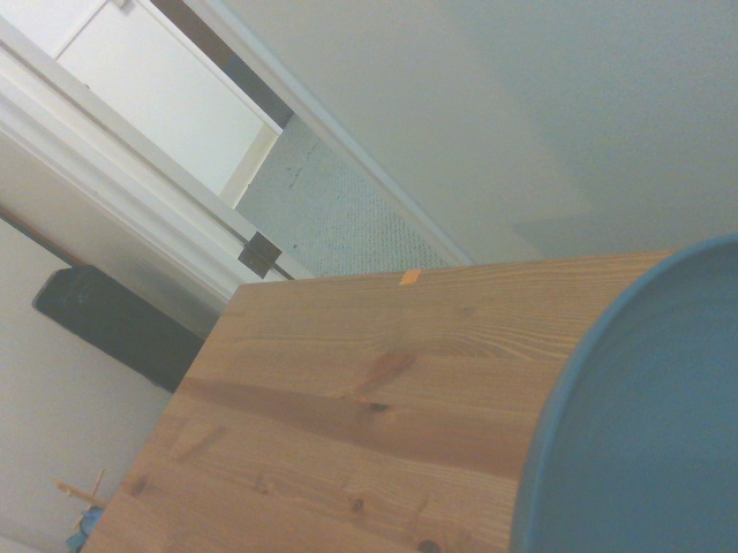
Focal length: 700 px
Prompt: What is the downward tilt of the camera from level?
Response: Approx. 29°

